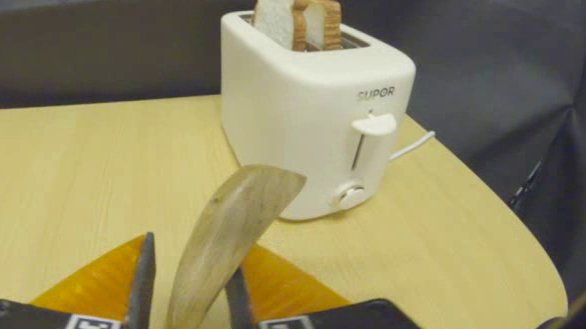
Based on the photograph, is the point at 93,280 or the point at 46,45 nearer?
the point at 93,280

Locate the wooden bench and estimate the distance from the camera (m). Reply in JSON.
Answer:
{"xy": [28, 178], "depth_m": 0.271}

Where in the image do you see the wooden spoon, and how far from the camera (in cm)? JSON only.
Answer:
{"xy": [228, 223], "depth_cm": 10.4}

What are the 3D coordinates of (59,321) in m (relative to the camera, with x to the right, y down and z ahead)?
(-0.056, 0.055, 0.062)

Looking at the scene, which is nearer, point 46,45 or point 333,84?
point 333,84

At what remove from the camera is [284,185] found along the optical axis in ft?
0.36

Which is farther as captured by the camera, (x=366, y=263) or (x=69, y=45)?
(x=69, y=45)

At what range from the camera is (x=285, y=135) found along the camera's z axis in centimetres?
24.3

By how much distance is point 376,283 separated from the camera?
25.4 centimetres

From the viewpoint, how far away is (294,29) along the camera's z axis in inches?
10.34

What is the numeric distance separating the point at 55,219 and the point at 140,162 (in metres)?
0.12

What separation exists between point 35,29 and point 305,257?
1.491 ft

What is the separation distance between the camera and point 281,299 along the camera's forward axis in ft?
0.34

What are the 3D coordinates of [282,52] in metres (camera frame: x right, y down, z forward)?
(-0.005, -0.095, 0.229)

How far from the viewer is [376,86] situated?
0.22m

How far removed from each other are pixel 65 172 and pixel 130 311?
0.29 meters

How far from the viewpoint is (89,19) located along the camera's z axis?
1.006 feet

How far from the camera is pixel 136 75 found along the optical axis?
0.40 meters

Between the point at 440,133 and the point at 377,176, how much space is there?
1.147 ft

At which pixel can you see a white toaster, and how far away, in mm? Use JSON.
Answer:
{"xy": [313, 112], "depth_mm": 220}
